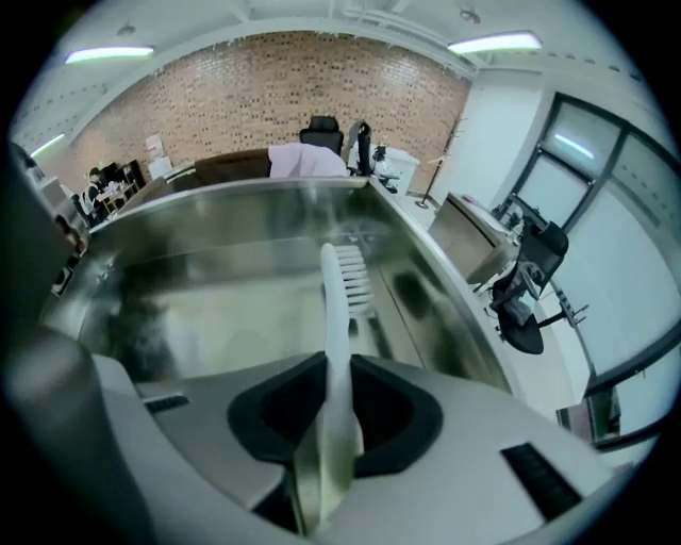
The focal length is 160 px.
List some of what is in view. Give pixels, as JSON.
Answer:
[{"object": "white brush", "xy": [348, 282]}]

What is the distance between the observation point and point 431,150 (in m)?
2.40

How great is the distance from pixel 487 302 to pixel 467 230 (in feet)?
2.27

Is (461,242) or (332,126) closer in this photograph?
(461,242)

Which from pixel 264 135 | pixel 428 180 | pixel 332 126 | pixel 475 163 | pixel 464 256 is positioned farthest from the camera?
pixel 428 180

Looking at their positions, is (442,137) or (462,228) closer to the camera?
(462,228)

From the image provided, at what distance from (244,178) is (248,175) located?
0.02 meters

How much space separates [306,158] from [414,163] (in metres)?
2.91

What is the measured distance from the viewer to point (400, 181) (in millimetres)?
2568

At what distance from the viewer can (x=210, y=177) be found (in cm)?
32.9

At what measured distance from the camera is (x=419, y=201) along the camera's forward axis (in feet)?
9.49

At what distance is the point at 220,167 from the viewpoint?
0.32 meters

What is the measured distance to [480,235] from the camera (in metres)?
1.09

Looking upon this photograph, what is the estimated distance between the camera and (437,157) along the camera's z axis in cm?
247.8

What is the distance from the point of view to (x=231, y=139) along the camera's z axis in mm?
2100

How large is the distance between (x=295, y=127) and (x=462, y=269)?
10.505ft

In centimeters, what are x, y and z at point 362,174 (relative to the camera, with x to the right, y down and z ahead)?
(29.2, -130.5, 190.7)

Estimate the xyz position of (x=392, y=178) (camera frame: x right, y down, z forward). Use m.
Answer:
(0.716, -1.308, 1.968)
